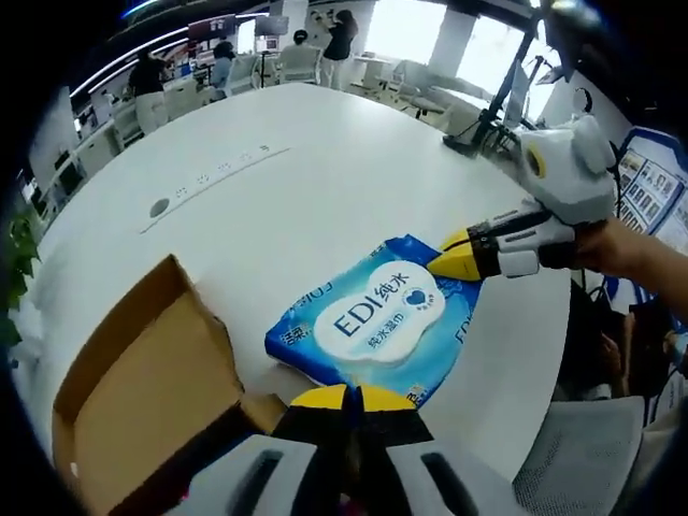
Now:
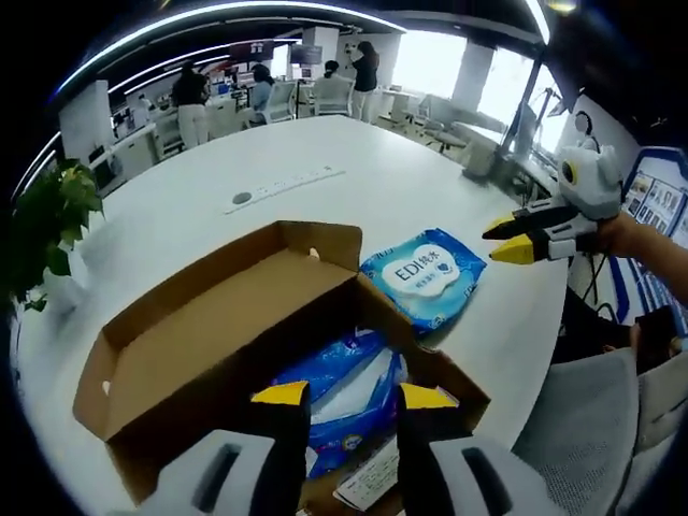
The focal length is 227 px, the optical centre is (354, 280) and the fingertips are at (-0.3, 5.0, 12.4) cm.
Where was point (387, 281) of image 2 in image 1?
[321, 342]
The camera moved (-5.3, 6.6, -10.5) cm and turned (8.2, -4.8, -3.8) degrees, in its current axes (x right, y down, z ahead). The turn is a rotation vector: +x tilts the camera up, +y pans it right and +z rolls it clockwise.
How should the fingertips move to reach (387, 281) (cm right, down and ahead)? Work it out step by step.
Same point in image 1: (321, 342)
Lens distortion: small
Without the rotation = (321, 342) rotated by (-8.2, 4.8, 3.8) degrees = (334, 376)
Disparity in y = 376 - 281 = 95 px
Pixels from centre = 376 - 280 = 96 px
Depth = (focal length * move down - pixels from centre * move ahead) / disparity = (227 * 6.6 - 96 * (-10.5)) / 95 = (1498.2 - (-1008)) / 95 = 2506.2 / 95 = 26.4 cm
Right of the camera = (x - centre x) * depth / focal length = (387 - 354) * 26.4 / 227 = 3.8 cm
Down from the camera = (y - centre y) * depth / focal length = (281 - 280) * 26.4 / 227 = 0.1 cm
From the fingertips = (right, down, depth) - fingertips = (3.8, 0.1, 26.4) - (-0.3, 5.0, 12.4) = (4.1, -4.9, 14.0) cm
Between the fingers? no
